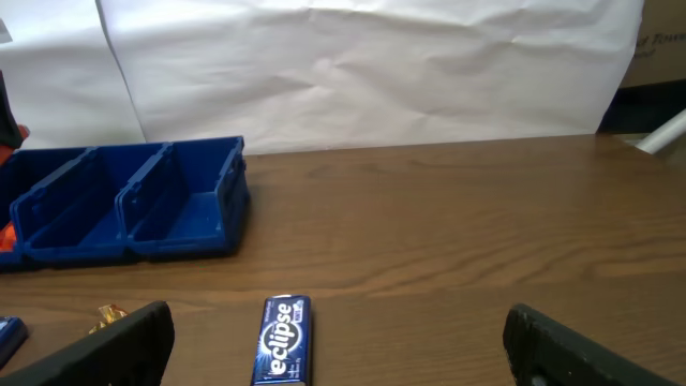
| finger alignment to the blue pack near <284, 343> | left by 4.3cm; down by 14.3cm |
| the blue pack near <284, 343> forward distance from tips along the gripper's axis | 10.1cm |
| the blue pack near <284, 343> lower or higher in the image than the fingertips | lower |
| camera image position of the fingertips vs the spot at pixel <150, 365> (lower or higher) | higher |
